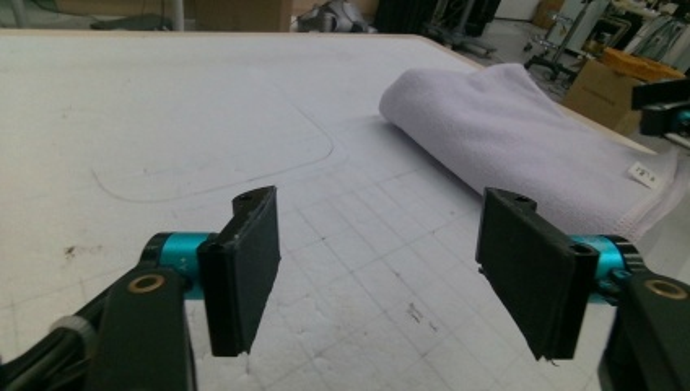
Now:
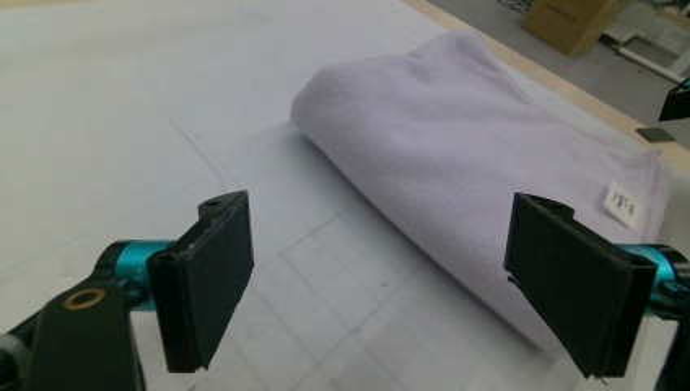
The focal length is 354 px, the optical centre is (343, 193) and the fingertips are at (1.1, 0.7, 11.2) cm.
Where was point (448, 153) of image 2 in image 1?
[502, 129]
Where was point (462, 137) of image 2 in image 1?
[511, 125]
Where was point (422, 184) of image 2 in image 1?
[481, 142]
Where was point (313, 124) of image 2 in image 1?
[399, 106]
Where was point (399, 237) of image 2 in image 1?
[462, 189]
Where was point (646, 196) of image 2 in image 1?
[667, 176]
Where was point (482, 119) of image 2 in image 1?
[526, 119]
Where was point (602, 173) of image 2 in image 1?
[627, 161]
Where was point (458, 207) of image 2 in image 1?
[510, 158]
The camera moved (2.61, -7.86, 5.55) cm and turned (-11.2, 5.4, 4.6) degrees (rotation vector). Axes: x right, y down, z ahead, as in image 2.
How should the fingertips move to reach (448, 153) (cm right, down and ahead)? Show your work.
Same point in image 1: (502, 129)
Lens distortion: small
Corrected for the turn = (502, 129) rotated by (11.2, -5.4, -4.6) degrees = (463, 46)
Shift in y = 46 − 153 = -107 px
Pixels from centre = 46 − 193 = -147 px
Depth = (focal length × move down − pixels from centre × move ahead) / shift = (354 × (-7.86) − (-147) × 5.55) / (-107) = (-2782.44 − (-815.85)) / (-107) = -1966.59 / (-107) = 18.4 cm
Right of the camera = (x − centre x) × depth / focal length = (448 − 343) × 18.4 / 354 = 5.5 cm
Down from the camera = (y − centre y) × depth / focal length = (153 − 193) × 18.4 / 354 = -2.1 cm
Offset = (right, down, depth) − fingertips = (5.5, -2.1, 18.4) − (1.1, 0.7, 11.2) = (4.4, -2.8, 7.2) cm
Between the fingers? no
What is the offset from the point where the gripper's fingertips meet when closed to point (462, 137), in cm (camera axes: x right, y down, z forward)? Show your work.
Same point in image 1: (511, 125)
Lens distortion: small
Corrected for the turn = (511, 125) rotated by (11.2, -5.4, -4.6) degrees = (472, 41)
Shift in y = 41 − 137 = -96 px
Pixels from centre = 41 − 193 = -152 px
Depth = (focal length × move down − pixels from centre × move ahead) / shift = (354 × (-7.86) − (-152) × 5.55) / (-96) = (-2782.44 − (-843.6)) / (-96) = -1938.84 / (-96) = 20.2 cm
Right of the camera = (x − centre x) × depth / focal length = (462 − 343) × 20.2 / 354 = 6.8 cm
Down from the camera = (y − centre y) × depth / focal length = (137 − 193) × 20.2 / 354 = -3.2 cm
Offset = (right, down, depth) − fingertips = (6.8, -3.2, 20.2) − (1.1, 0.7, 11.2) = (5.7, -3.9, 9.0) cm
Between the fingers? no
